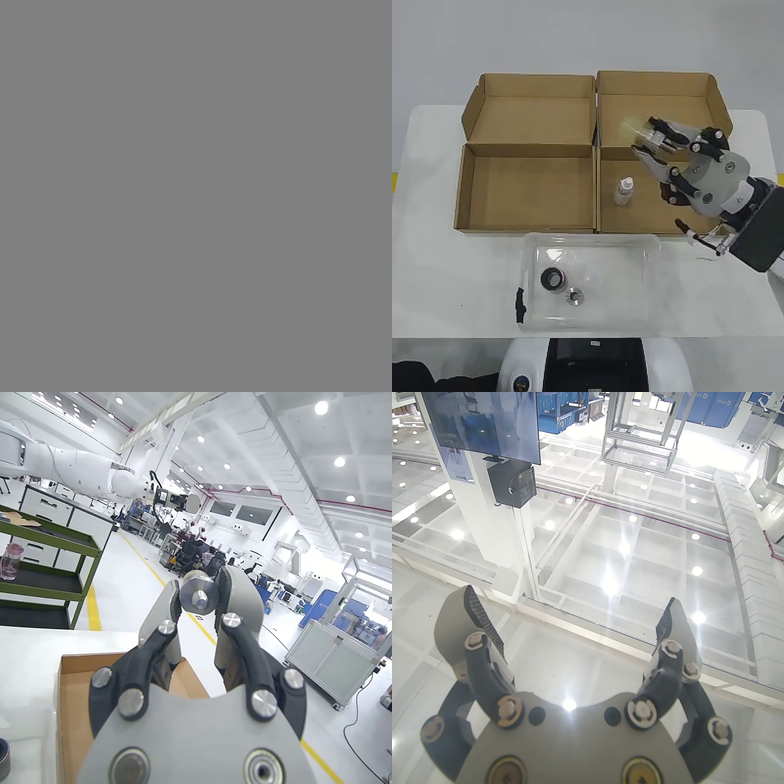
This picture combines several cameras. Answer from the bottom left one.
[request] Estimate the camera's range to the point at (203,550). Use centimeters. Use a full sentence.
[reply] From where the picture was taken, the point at (203,550) is about 421.4 centimeters away.
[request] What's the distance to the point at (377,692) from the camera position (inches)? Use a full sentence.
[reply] In this image, the depth of the point at (377,692) is roughly 109.6 inches.
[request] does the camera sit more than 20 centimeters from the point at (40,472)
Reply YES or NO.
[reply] YES
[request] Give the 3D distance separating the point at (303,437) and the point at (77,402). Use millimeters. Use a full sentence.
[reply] A straight line from the point at (303,437) to the point at (77,402) would be 6525 millimeters long.
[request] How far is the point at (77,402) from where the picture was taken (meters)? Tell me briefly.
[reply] The point at (77,402) is at a depth of 4.778 meters.
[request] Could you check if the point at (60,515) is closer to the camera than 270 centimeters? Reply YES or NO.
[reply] YES
